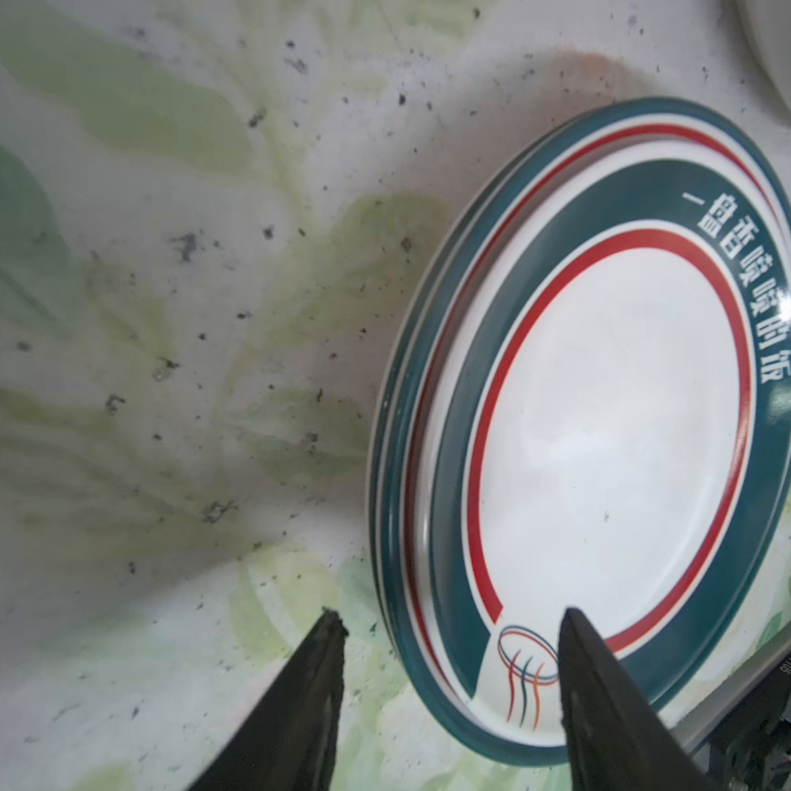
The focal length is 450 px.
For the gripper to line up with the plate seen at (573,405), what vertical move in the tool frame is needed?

up by 0.02 meters

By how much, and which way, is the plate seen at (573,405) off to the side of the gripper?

right by 0.04 meters

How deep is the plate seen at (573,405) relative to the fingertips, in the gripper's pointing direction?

~0.06 meters

